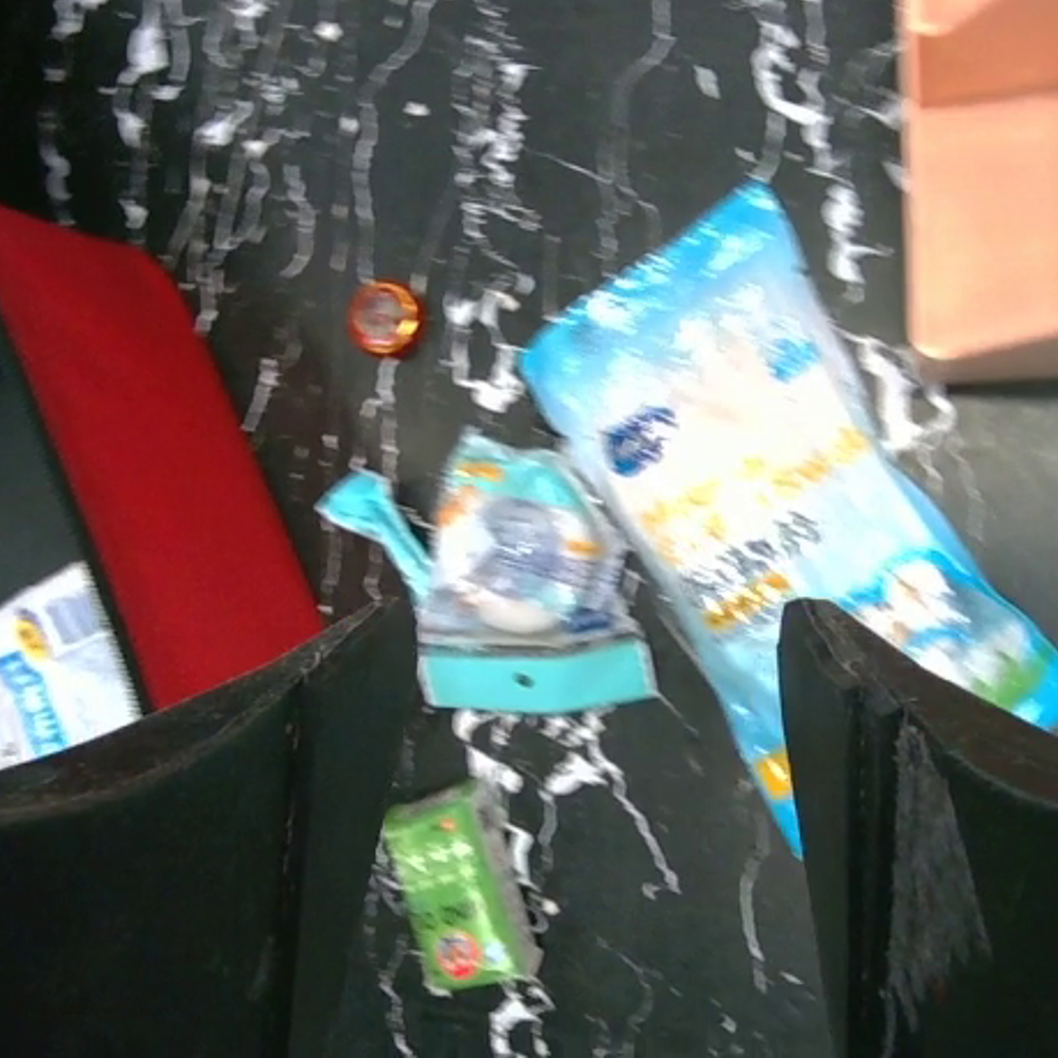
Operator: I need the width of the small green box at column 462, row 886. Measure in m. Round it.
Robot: 0.03 metres
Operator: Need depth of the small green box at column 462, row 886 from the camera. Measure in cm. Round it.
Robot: 28 centimetres
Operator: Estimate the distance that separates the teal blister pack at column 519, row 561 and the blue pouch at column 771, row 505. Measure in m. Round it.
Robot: 0.08 metres
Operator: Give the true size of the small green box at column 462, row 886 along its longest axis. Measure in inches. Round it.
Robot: 2 inches
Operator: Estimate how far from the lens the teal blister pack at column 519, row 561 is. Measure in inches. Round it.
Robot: 11 inches
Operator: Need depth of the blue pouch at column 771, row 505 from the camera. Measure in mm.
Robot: 261 millimetres
